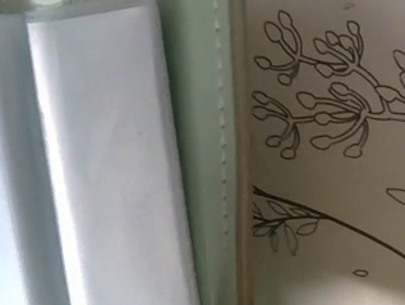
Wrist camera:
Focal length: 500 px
> Report the point-to-point distance between the point at (83,136) and the card holder @ (203,76).
0.033 m
> What depth does the camera see the card holder @ (203,76) at?
0.098 m
> Work out how far the point at (83,136) is from the camera's viewpoint.
0.113 m
> If you stretched a string from the point at (138,232) straight to the point at (219,254), how long would it be?
0.021 m
> what is distance of the point at (86,63) to the camera
0.108 m
